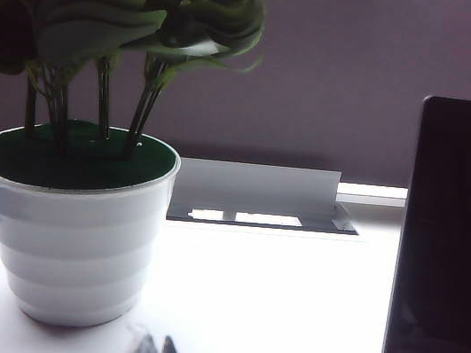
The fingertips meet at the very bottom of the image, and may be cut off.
The horizontal offset in the image from the tool tip to the potted plant at column 77, row 234 is 0.075 m left.
For the fingertips to be even with the potted plant at column 77, row 234, the arm must advance 0.166 m.
